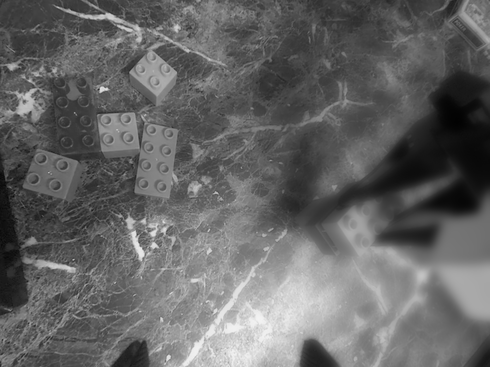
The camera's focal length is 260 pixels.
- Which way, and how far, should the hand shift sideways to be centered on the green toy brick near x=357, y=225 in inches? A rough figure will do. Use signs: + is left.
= -4
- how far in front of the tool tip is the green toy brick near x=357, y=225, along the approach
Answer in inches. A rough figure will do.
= 4
